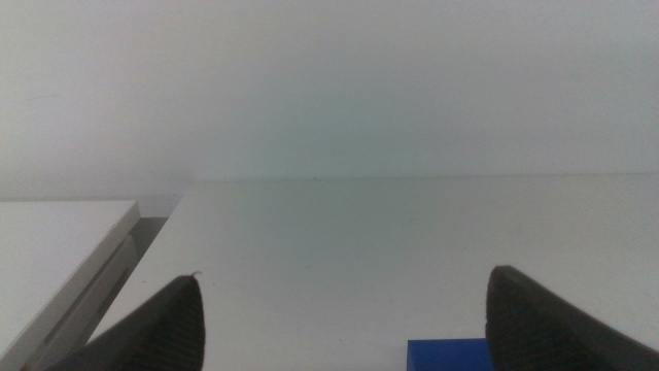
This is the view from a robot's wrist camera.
(1) Taking depth into account, what's the distance between the spot at (x=405, y=79) and the spot at (x=588, y=158)? Use centimeters. No need to be exact. Number only.
Solution: 28
(2) From the viewpoint of this shot, is the spot at (x=136, y=271) under 19 centimetres away?
Solution: no
(3) How far off is the spot at (x=352, y=251) from the spot at (x=358, y=132)? Use centimeters. No need to be exact. Number only.
Solution: 19
(4) What's the distance to the spot at (x=358, y=132) from the camera position? Use centimeters. No need to be exact. Number only.
Solution: 62
(5) which of the spot at (x=588, y=158) and the spot at (x=352, y=251) does the camera see from farther away
Solution: spot at (x=588, y=158)
